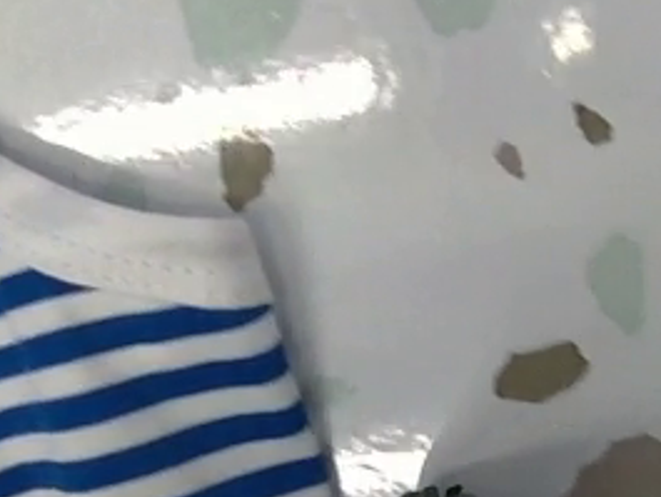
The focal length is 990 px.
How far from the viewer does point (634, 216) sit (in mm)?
131

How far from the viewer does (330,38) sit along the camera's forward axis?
0.140 m

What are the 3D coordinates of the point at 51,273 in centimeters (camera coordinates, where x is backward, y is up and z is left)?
(-14.8, -0.4, 4.0)

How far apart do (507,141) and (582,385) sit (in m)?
0.036

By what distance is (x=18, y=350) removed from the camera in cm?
16.0

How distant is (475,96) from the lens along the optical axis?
135mm

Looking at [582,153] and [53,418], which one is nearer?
[582,153]

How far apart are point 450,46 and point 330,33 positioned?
1.7 centimetres

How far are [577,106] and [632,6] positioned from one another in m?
0.014

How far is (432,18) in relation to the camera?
0.443ft

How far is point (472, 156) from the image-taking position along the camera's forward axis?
0.448 feet

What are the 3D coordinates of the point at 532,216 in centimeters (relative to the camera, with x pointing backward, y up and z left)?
(-13.5, 0.4, -2.8)

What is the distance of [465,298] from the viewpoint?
0.140 meters

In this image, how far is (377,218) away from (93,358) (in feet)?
0.154

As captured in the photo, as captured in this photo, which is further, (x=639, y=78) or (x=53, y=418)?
(x=53, y=418)

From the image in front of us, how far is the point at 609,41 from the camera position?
0.128 metres

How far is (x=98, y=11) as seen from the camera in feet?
0.494

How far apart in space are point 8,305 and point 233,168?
0.042 metres

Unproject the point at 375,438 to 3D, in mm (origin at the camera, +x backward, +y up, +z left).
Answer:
(-149, -29, -7)
